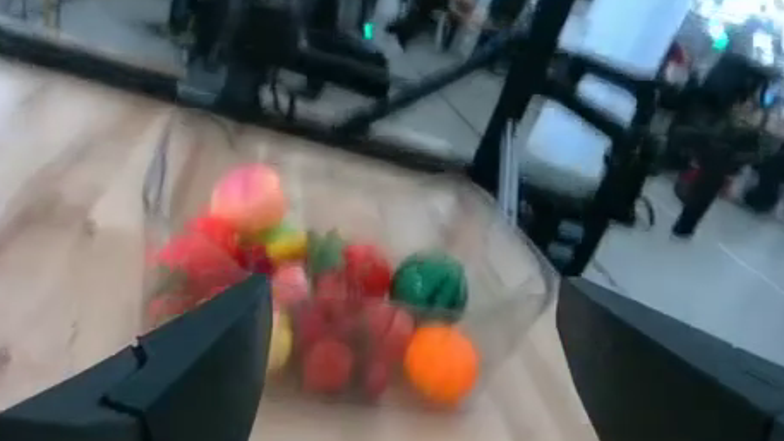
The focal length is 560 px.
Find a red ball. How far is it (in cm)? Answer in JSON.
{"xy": [330, 359], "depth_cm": 33.1}
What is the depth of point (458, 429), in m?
0.339
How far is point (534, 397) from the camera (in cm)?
38.9
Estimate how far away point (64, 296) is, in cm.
33.2
